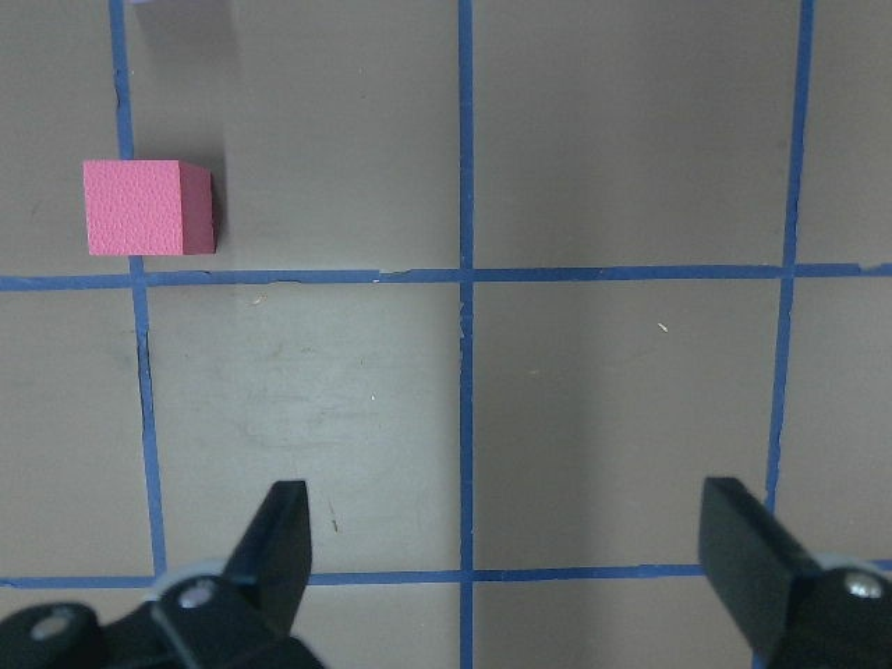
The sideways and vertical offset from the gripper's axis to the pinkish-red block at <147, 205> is 0.213 meters left and 0.064 meters up.
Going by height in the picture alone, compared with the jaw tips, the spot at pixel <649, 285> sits higher.
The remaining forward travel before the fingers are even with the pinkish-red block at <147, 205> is 0.264 meters.
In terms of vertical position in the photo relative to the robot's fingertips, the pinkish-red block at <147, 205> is further up.
